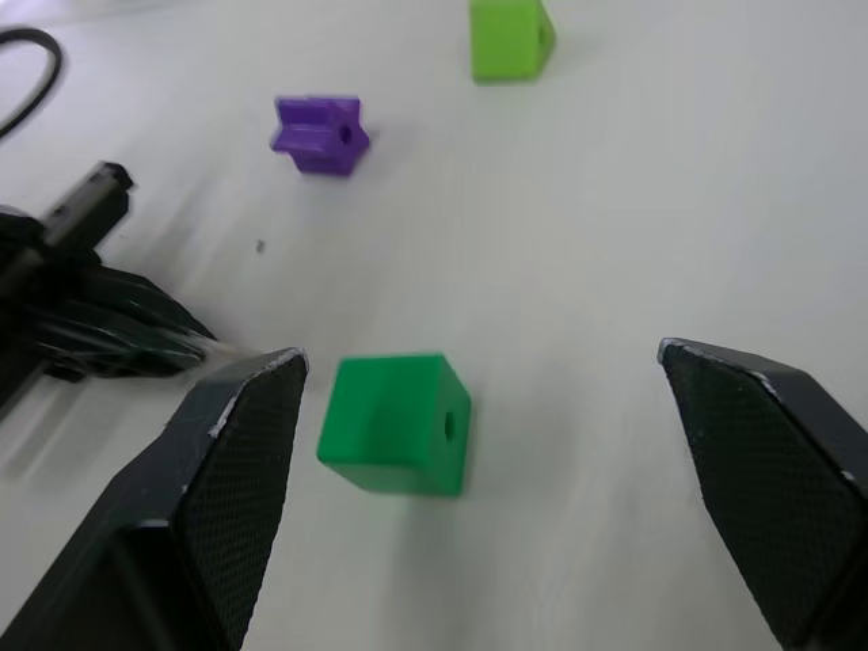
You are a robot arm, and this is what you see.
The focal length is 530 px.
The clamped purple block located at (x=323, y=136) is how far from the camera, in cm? It's about 22.3 centimetres away.
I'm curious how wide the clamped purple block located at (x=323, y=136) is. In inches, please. It measures about 1.6 inches.
